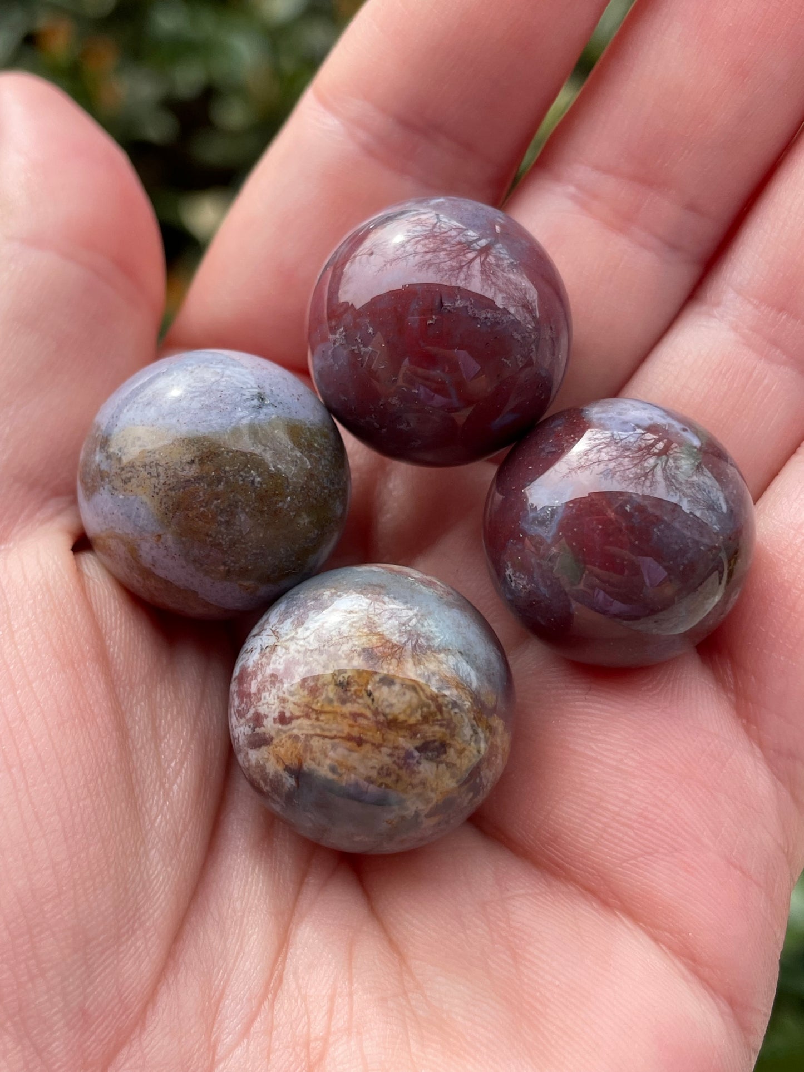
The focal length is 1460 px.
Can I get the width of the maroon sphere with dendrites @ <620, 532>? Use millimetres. That'd be about 24 mm.
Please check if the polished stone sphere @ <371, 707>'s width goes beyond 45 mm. no
